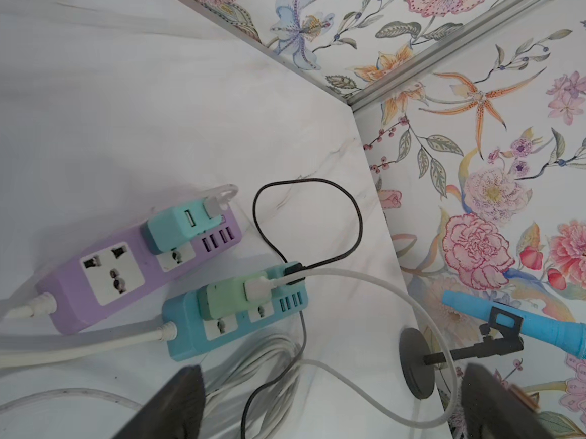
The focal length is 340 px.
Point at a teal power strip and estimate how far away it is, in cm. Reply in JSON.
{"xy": [203, 335], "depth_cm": 27.5}
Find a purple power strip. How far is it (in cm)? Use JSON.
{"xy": [115, 272], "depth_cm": 23.9}
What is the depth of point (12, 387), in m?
0.197
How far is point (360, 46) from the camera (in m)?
0.708
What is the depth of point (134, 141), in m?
0.317
